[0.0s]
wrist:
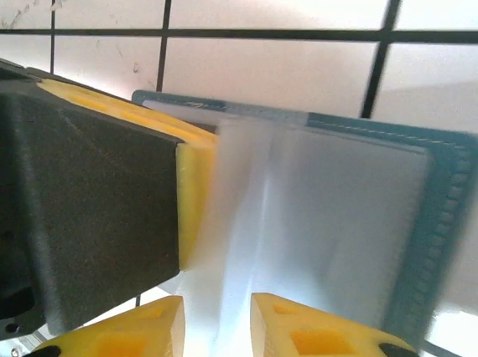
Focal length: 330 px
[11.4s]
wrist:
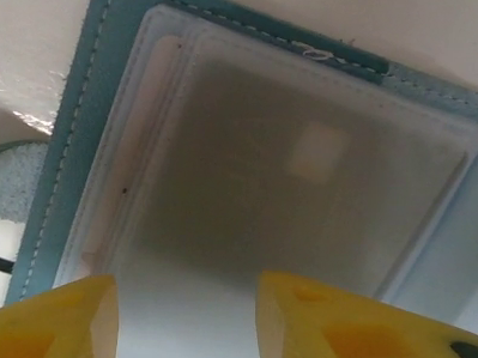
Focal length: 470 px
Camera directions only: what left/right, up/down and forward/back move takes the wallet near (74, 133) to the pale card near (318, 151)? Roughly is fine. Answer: right by 5 cm, down by 0 cm, back by 1 cm
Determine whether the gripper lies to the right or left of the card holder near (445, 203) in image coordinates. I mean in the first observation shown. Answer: left
